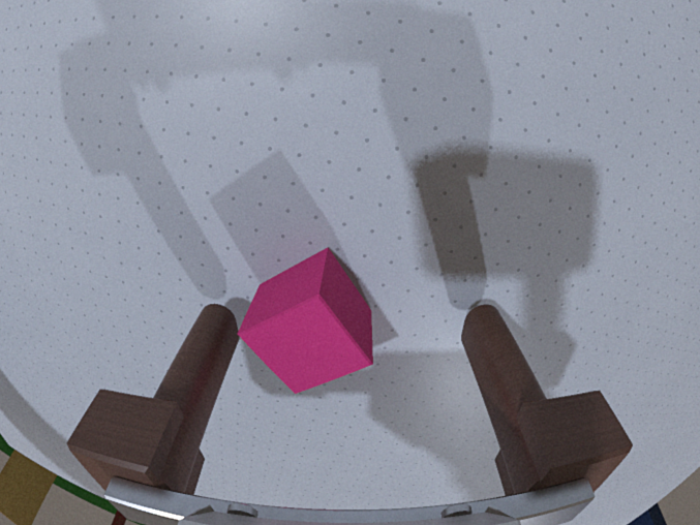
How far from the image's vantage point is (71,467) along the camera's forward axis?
221 mm

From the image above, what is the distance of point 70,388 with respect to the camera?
155 millimetres

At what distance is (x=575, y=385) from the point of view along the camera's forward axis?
138 mm

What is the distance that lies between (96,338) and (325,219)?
0.403ft

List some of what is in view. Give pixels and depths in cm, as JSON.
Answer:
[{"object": "block", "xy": [309, 323], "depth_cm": 8.9}]

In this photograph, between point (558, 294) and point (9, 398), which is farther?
point (9, 398)

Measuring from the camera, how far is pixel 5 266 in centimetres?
11.7

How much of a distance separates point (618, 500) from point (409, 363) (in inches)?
13.27

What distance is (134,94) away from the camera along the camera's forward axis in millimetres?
86

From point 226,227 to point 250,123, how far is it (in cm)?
3.3

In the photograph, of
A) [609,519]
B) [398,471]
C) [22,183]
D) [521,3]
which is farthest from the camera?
[609,519]

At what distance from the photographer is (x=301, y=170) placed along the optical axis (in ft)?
0.320

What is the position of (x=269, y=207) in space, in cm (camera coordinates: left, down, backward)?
(2.4, -1.6, -10.3)

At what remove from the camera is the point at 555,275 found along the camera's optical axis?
111mm

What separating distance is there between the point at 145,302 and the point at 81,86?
0.083 meters

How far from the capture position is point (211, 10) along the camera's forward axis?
0.076 m

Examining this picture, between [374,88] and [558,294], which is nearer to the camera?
[374,88]

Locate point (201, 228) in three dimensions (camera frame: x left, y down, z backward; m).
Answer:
(0.047, -0.011, -0.107)
